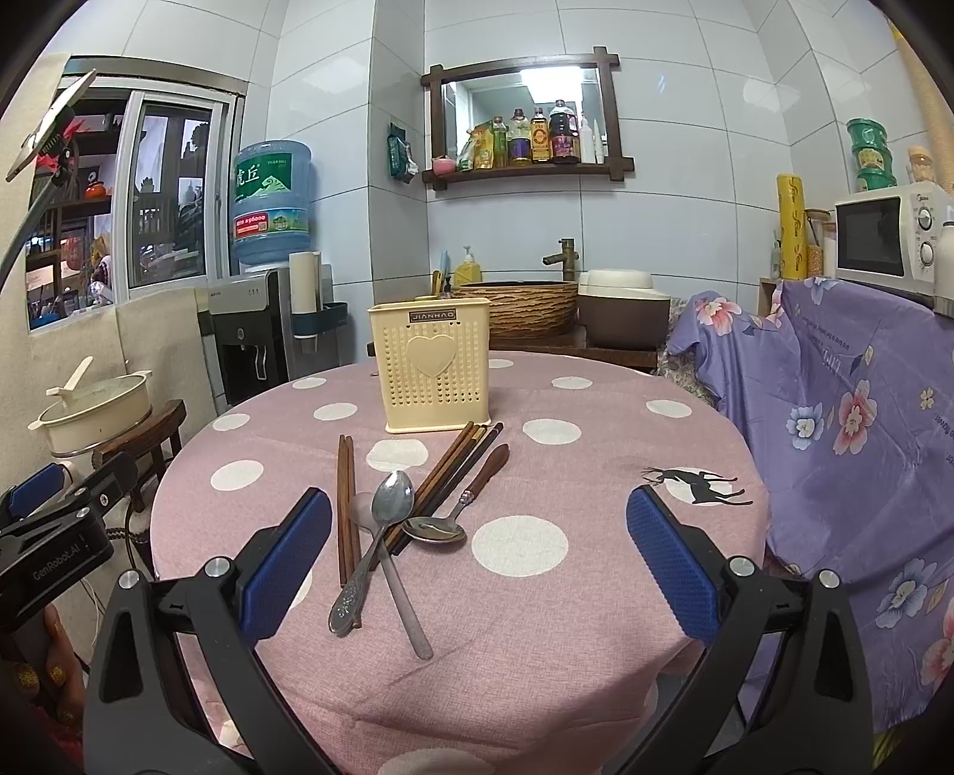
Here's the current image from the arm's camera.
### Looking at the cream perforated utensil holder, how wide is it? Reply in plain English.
The breadth of the cream perforated utensil holder is about 13.1 cm.

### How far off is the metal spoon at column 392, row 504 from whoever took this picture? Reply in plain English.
From the viewpoint of this photo, the metal spoon at column 392, row 504 is 27.7 cm away.

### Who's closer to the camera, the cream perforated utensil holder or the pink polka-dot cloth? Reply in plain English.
Comparing how far the cream perforated utensil holder and the pink polka-dot cloth are from the camera, the nearer is the pink polka-dot cloth.

